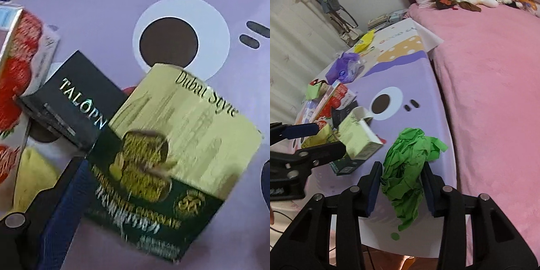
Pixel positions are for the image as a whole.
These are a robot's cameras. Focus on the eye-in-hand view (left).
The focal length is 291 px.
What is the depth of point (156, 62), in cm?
19.4
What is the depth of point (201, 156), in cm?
13.4
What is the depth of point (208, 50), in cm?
19.4
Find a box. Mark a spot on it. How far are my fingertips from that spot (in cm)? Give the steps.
Where the fingertips would meet: at (175, 167), depth ≈ 13.1 cm
Box: at (176, 159), depth ≈ 13.3 cm
Forward = object depth - fingertip depth = 13.3 - 13.1 = 0.2 cm
Right of the fingertips ≈ 0.0 cm
Down from the fingertips ≈ -0.4 cm
Total distance = √(forward² + right² + down²) = √(0.2² + 0.0² + (-0.4)²) = 0.4 cm
